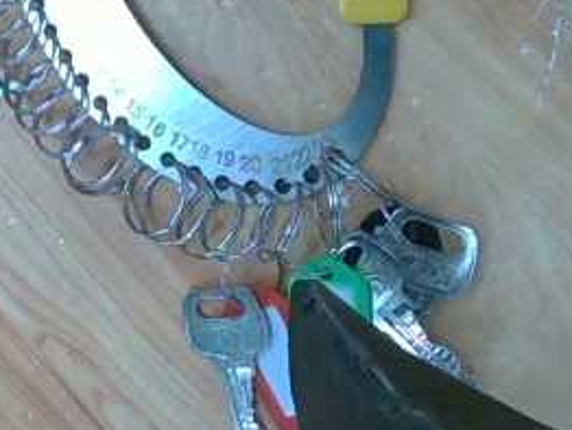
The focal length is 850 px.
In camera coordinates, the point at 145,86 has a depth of 0.229 metres.
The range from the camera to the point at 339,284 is 0.224 metres.
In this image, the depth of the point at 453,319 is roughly 0.231 metres.
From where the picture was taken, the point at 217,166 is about 0.229 metres away.
